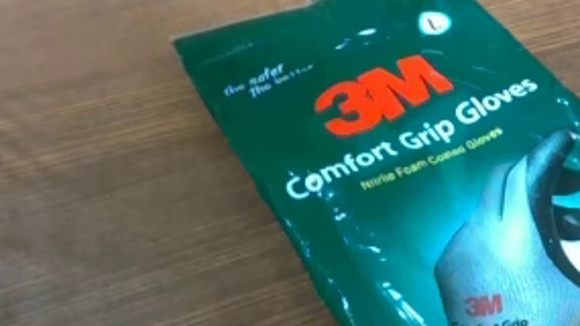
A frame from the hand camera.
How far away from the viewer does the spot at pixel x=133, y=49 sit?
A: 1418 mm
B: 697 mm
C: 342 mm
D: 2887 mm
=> C: 342 mm
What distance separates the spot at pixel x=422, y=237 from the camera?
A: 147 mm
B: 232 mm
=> B: 232 mm
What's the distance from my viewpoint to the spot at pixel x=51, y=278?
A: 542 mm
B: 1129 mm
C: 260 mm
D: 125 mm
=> C: 260 mm
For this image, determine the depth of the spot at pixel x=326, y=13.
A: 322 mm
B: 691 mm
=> A: 322 mm
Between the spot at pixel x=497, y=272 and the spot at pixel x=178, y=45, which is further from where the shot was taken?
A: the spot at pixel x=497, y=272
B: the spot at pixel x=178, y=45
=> B: the spot at pixel x=178, y=45
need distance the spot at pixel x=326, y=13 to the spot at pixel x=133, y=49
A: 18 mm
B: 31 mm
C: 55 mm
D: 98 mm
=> D: 98 mm
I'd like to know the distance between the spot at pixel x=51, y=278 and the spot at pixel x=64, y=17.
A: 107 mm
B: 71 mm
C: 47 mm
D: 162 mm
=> D: 162 mm
